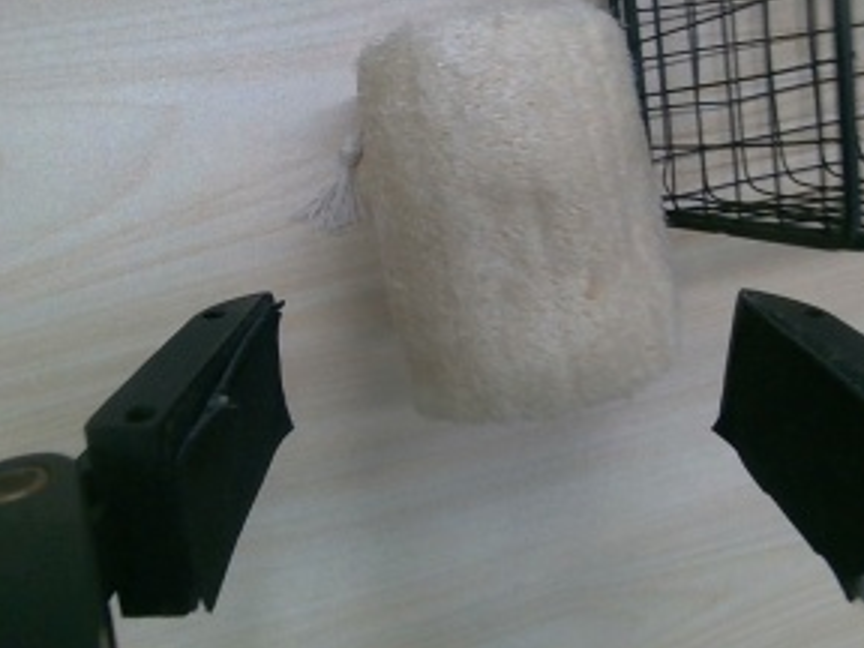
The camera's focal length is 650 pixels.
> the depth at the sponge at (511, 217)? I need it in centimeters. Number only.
11.9
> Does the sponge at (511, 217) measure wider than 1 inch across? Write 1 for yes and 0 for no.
1
